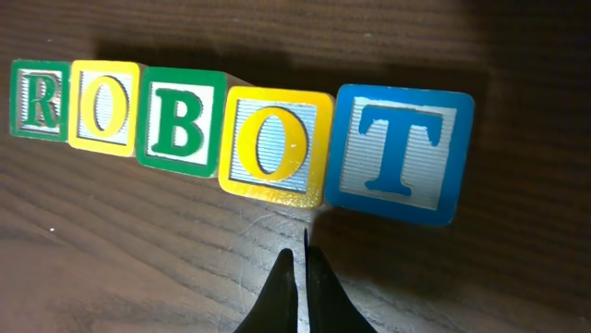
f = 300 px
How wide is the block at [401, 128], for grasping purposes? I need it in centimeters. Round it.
Somewhere near 3 centimeters.

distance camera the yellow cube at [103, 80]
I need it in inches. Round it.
It's 4 inches away.

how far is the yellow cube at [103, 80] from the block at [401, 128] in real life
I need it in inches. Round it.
Just about 4 inches.

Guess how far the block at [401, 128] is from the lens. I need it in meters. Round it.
Its depth is about 0.07 meters.

